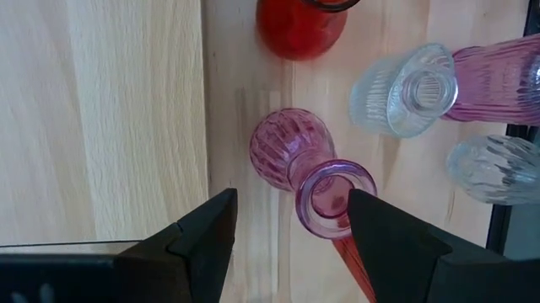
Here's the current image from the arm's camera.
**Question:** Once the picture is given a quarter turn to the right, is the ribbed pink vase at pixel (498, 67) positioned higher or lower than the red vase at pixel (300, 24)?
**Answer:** Lower.

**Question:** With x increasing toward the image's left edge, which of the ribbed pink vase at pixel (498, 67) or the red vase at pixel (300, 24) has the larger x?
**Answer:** The red vase.

